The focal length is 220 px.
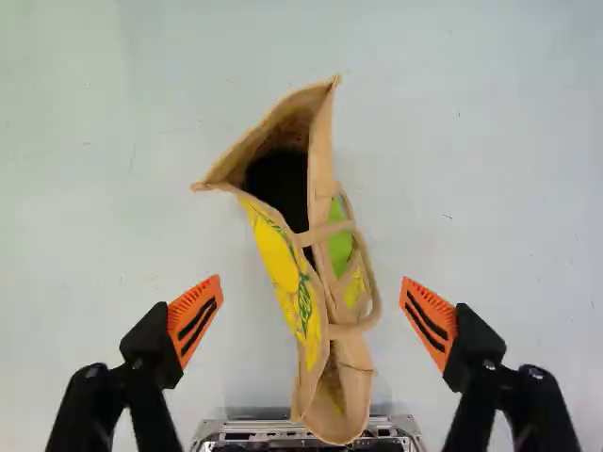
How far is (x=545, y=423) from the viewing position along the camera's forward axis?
0.262 ft

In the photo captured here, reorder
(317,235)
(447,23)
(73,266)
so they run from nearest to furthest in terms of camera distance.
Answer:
1. (317,235)
2. (447,23)
3. (73,266)

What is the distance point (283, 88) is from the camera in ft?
1.806

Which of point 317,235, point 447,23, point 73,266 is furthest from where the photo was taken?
point 73,266

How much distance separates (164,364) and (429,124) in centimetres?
67.6

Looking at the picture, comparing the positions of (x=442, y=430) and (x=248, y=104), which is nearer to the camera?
(x=248, y=104)

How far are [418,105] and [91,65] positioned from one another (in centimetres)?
83.5

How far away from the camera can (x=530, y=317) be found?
613mm

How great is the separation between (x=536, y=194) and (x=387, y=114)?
1.464 feet

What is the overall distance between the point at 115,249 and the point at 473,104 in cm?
100.2

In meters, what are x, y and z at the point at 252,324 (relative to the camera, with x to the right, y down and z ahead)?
(-0.156, 0.242, 0.615)

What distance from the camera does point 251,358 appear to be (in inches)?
24.59

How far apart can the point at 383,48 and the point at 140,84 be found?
0.610m

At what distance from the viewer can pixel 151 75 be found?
0.548 m

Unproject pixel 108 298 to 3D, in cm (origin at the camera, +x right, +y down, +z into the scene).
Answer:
(-55.6, 17.1, 61.0)

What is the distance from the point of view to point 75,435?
0.249 feet

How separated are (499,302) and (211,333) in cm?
79.6

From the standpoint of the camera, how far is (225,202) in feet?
1.908

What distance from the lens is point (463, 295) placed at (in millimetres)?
607

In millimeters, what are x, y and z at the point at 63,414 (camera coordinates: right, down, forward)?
(-97, 70, 82)

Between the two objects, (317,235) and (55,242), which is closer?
(317,235)

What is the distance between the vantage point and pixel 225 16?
0.532 meters
